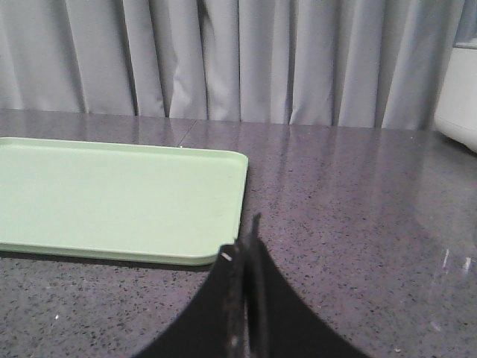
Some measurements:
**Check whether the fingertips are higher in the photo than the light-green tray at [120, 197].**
no

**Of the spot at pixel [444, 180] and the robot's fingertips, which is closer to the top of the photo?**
the spot at pixel [444, 180]

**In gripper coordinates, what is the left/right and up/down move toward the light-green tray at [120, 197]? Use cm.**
12.8 cm left; 9.3 cm down

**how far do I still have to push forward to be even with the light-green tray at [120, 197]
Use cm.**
around 25.8 cm

